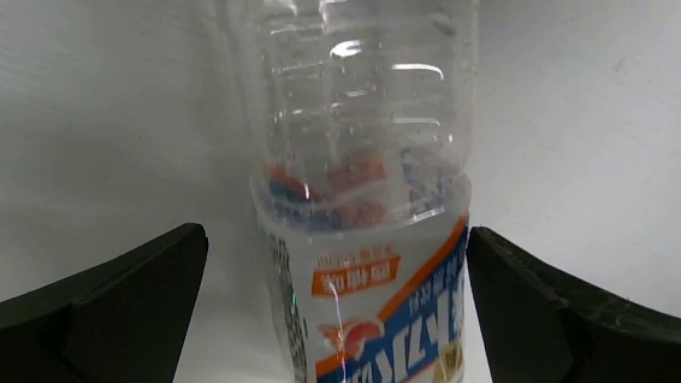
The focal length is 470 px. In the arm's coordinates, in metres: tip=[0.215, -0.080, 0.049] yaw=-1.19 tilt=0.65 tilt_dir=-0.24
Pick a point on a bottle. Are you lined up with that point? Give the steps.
Bottle: pixel (353, 30)
Where the gripper would land, going straight down: (333, 235)
Gap right in the picture ~ 0.017 m
Gap up in the picture ~ 0.061 m
Picture right, in the arm's axes = (cos(yaw), sin(yaw)) = (cos(-1.19), sin(-1.19)) = (0.372, -0.928)
Picture up, in the arm's axes = (-sin(yaw), cos(yaw)) = (0.928, 0.372)
Move = gap right * picture right + gap up * picture up = 0.017 * (0.372, -0.928) + 0.061 * (0.928, 0.372) = (0.063, 0.007) m
Target = tip + move = (0.215, -0.080) + (0.063, 0.007) = (0.278, -0.073) m
Distance to move = sqrt(0.063**2 + 0.007**2) = 0.063 m
Lined up (within 0.02 m)? 0.063 >= 0.02, so no
